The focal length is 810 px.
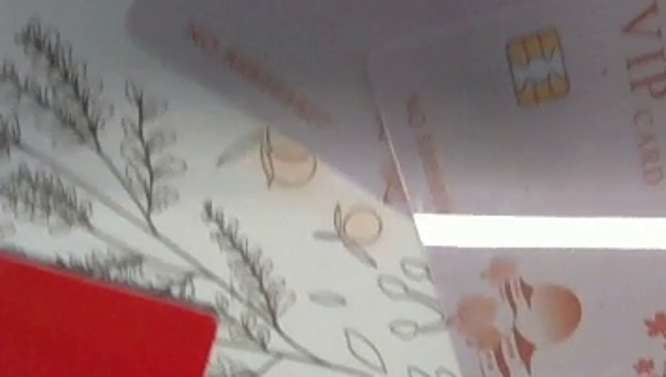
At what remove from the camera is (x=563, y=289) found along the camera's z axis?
0.482ft

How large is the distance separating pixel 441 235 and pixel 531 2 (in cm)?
4.3

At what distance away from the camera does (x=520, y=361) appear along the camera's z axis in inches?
5.99

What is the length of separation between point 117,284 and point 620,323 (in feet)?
0.307

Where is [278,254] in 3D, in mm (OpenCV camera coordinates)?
(-9, 12, 147)

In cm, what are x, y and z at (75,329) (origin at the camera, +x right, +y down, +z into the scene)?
(-4.7, 2.6, 15.3)

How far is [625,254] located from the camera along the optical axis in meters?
0.144

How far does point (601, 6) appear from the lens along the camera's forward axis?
129mm

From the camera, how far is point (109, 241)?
147 mm

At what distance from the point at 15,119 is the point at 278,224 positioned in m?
0.047

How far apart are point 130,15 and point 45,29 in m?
0.014

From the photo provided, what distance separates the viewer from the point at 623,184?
139mm

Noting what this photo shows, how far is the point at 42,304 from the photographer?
15.1cm

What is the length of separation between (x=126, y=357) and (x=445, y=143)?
0.072 m

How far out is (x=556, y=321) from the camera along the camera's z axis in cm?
14.9

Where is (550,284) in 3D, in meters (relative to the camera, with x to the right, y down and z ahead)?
(0.040, 0.018, 0.147)

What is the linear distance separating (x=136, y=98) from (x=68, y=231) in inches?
1.11

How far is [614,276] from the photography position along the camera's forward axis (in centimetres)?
14.6
